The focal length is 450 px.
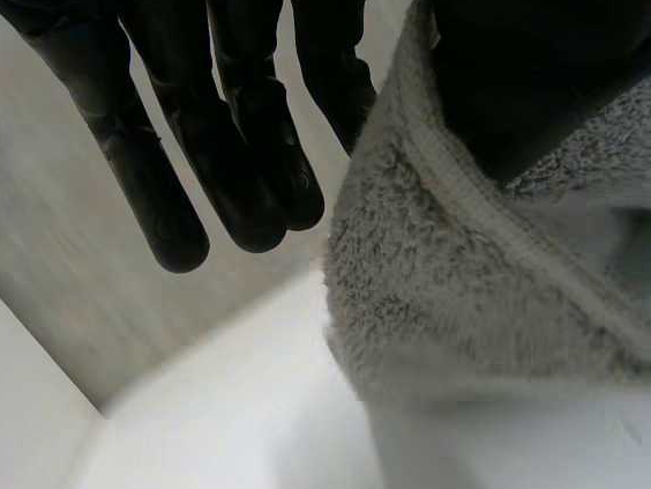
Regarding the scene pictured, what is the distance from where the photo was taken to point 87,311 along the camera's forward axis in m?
0.625

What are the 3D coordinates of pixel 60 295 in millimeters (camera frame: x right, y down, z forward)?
(-369, 71, 613)

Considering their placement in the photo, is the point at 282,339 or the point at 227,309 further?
the point at 227,309

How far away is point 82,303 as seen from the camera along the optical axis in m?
0.622

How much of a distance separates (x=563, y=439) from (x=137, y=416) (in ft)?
1.612

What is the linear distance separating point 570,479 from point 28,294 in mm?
657

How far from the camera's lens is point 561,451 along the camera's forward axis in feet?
0.707

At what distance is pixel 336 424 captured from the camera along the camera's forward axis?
0.323m

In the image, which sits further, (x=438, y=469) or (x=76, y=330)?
(x=76, y=330)

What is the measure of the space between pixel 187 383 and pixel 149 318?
0.142 metres

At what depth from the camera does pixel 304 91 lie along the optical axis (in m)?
0.655

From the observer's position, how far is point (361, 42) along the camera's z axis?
0.668m

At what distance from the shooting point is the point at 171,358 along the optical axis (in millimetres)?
663

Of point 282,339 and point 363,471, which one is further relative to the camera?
point 282,339

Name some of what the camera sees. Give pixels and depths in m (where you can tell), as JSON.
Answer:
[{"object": "white table", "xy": [230, 462], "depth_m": 0.349}, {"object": "grey towel", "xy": [448, 301]}, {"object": "grey wall", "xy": [34, 242], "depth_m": 0.596}]

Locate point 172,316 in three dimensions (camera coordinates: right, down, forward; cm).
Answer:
(-22.5, 10.5, 65.5)

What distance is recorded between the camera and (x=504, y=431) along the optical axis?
9.58 inches

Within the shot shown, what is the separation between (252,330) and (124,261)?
20.9 cm
